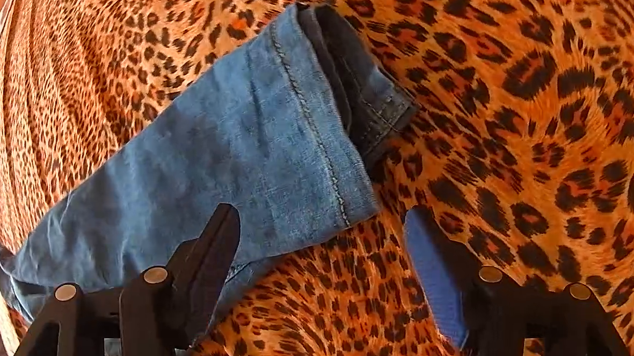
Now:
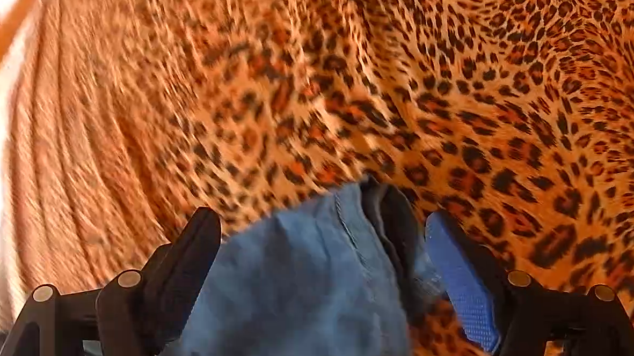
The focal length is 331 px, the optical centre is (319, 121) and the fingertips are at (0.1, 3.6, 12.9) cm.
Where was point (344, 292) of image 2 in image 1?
[282, 133]
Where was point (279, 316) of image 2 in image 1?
[213, 183]
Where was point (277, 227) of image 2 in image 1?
[212, 76]
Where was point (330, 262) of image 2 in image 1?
[260, 98]
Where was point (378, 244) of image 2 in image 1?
[313, 59]
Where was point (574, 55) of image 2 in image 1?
out of view
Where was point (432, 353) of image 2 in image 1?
[401, 218]
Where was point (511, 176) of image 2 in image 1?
[466, 1]
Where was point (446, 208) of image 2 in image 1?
[396, 39]
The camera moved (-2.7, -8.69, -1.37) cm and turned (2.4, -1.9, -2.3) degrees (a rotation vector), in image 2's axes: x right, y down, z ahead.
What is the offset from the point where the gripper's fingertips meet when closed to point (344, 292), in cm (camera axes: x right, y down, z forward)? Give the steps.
In image 1: (282, 133)
Lens distortion: too large to triangulate
Depth by eye ≈ 17.1 cm
Right of the camera ≈ 1.4 cm
Down from the camera ≈ 9.7 cm
Offset = (right, down, depth) - fingertips = (1.4, 9.7, 17.1) - (0.1, 3.6, 12.9) = (1.3, 6.1, 4.2) cm
Between the fingers? no
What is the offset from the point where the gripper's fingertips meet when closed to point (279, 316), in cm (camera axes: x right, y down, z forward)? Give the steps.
In image 1: (213, 183)
Lens distortion: too large to triangulate
Depth by eye ≈ 17.9 cm
Right of the camera ≈ -2.4 cm
Down from the camera ≈ 12.1 cm
Offset = (right, down, depth) - fingertips = (-2.4, 12.1, 17.9) - (0.1, 3.6, 12.9) = (-2.5, 8.5, 5.0) cm
Between the fingers? no
